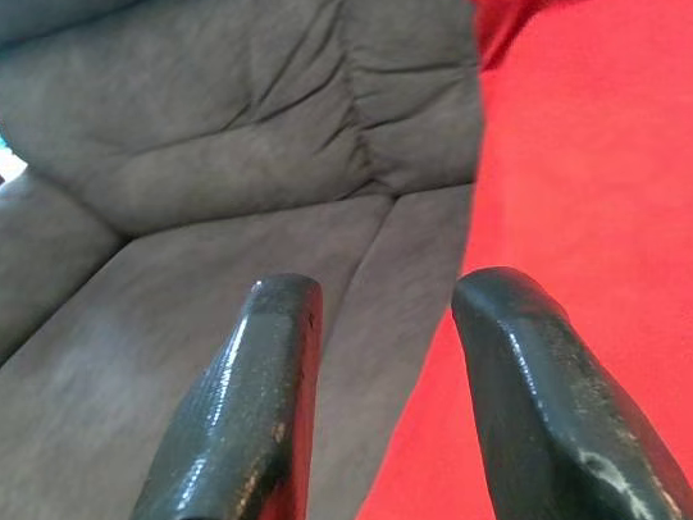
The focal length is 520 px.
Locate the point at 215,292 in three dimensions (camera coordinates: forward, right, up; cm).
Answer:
(59.5, -14.8, -3.7)

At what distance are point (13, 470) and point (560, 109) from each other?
1.867ft

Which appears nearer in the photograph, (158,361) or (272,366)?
(272,366)

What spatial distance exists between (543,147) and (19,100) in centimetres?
82.8

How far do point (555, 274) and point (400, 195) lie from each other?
0.40 metres

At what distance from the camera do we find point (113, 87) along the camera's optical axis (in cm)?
75.4

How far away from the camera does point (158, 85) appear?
718 millimetres

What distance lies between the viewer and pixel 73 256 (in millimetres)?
818

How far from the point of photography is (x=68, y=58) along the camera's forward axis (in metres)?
0.78

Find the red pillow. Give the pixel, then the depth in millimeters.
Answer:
(584, 213), 297 millimeters

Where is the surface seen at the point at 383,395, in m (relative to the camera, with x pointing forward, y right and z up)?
(0.396, 0.028, -0.102)

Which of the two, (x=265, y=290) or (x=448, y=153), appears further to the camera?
(x=448, y=153)

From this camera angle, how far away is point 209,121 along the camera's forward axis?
0.71 meters

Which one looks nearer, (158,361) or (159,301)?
(158,361)

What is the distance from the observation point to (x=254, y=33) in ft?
2.12

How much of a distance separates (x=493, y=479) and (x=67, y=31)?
893 millimetres

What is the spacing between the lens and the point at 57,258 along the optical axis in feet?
2.65

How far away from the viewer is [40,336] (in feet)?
2.30
